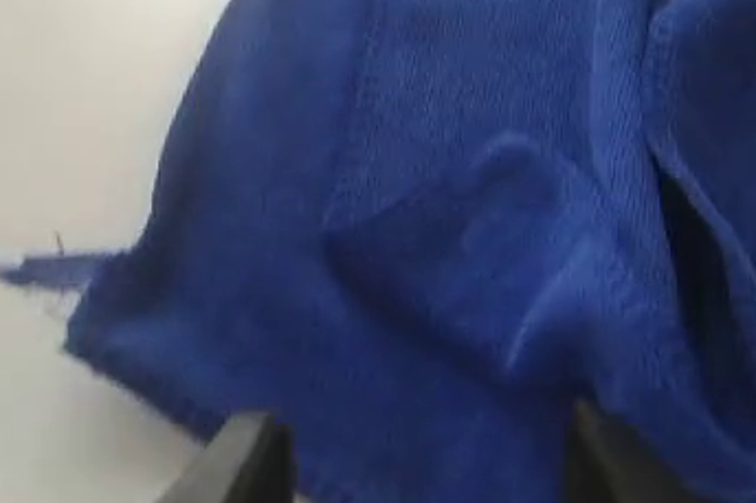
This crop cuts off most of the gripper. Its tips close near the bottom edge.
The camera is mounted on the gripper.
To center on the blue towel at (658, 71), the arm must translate right.
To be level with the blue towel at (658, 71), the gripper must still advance 17 cm.
